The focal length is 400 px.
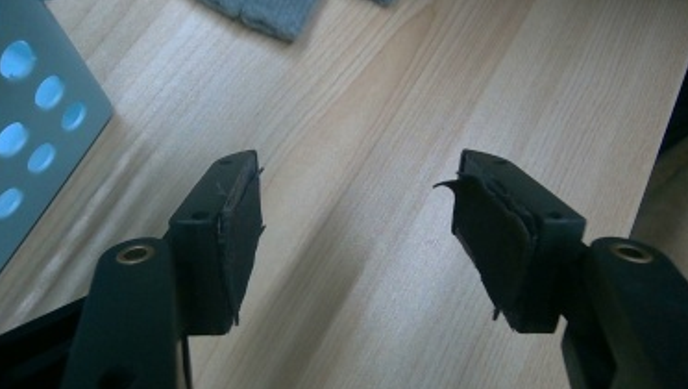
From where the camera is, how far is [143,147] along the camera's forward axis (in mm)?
141

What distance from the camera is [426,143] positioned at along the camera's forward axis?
0.534ft

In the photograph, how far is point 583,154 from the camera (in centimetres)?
17.6

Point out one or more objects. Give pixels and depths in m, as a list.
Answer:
- basket wall (6, 125): 0.093 m

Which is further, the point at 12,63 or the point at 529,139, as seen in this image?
the point at 529,139

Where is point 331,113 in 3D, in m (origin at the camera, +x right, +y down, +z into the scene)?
(-0.005, -0.032, 0.158)

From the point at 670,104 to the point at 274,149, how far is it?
0.19m

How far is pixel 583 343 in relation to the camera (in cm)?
7.1

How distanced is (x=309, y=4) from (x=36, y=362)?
0.15 meters

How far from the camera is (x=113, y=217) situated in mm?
134

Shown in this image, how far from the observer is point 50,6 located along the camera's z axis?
14.6 centimetres

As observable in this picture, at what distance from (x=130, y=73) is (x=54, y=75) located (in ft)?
0.15

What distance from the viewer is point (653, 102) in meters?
0.19

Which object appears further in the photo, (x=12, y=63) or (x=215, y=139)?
(x=215, y=139)

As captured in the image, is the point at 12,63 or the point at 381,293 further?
the point at 381,293

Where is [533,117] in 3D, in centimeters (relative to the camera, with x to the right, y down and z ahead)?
(8.2, -3.3, 17.6)

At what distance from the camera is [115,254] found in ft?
0.23

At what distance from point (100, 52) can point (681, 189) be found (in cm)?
26.3
